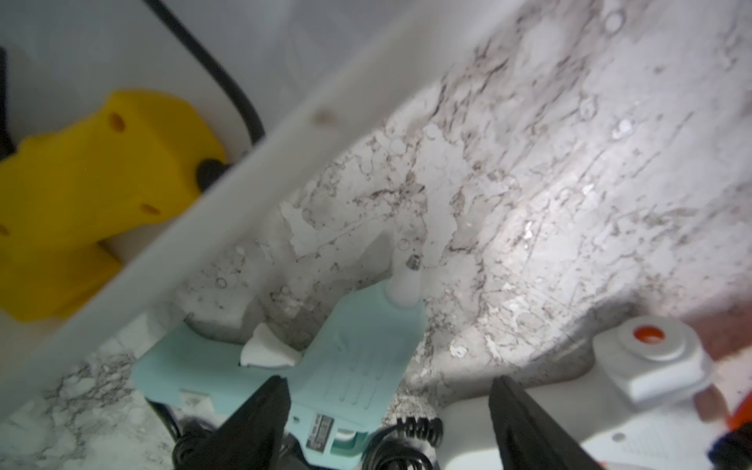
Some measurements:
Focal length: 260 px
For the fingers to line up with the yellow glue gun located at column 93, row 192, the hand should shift 8.5 cm to the left.
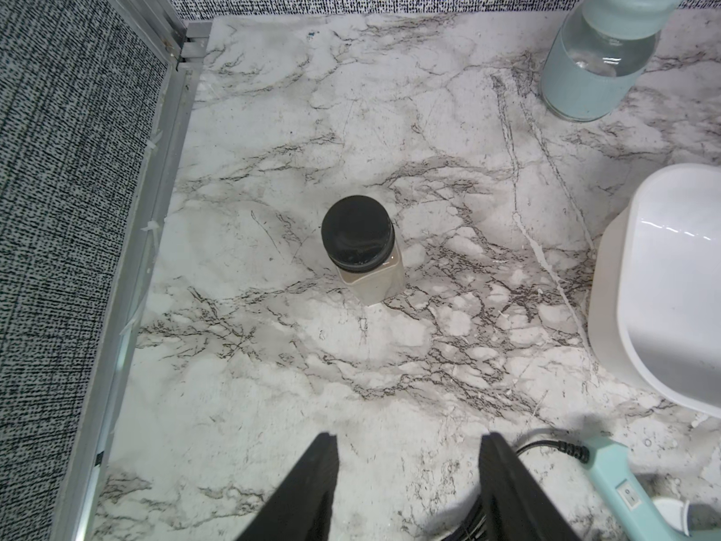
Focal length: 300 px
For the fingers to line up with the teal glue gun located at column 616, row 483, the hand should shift 15.1 cm to the right.
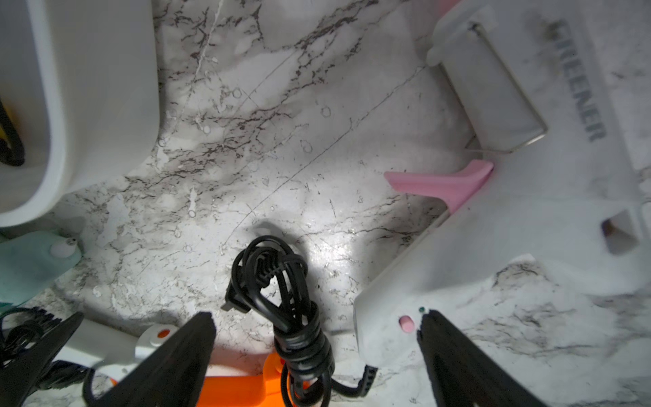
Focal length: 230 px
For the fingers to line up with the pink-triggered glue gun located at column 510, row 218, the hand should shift 8.5 cm to the right.
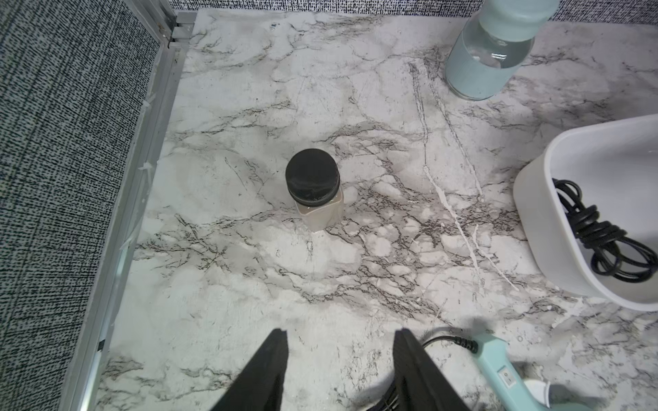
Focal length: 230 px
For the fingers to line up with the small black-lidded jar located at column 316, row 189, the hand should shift 1.5 cm to the left.
